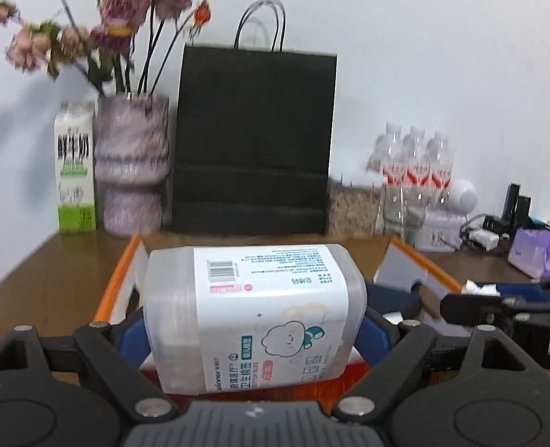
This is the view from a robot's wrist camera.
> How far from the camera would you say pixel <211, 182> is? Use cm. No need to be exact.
~56 centimetres.
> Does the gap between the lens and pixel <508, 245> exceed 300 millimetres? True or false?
True.
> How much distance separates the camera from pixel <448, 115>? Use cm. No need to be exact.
~70 centimetres.
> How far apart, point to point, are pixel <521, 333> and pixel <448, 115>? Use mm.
~710 millimetres.
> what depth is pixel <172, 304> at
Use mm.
~112 millimetres.
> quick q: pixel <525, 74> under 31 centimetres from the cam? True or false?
False.
